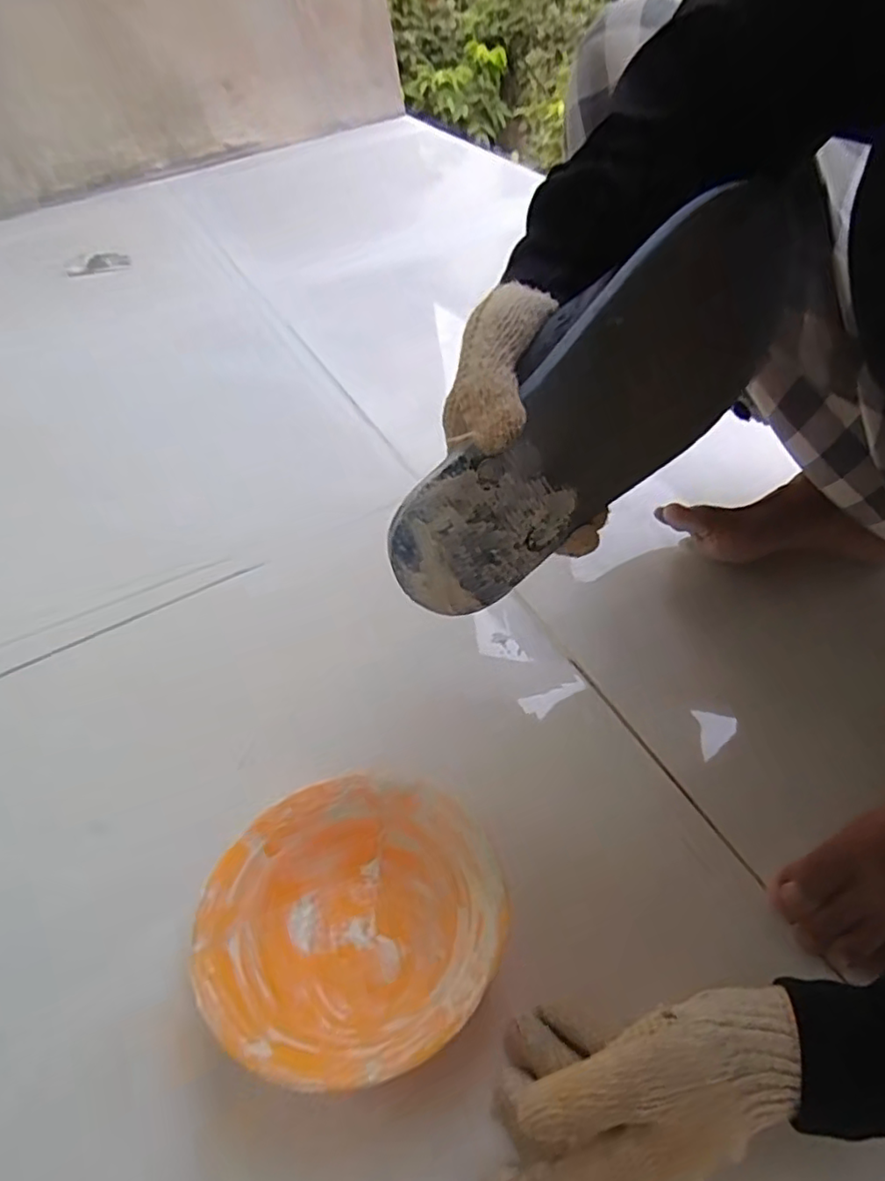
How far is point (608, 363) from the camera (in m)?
0.296
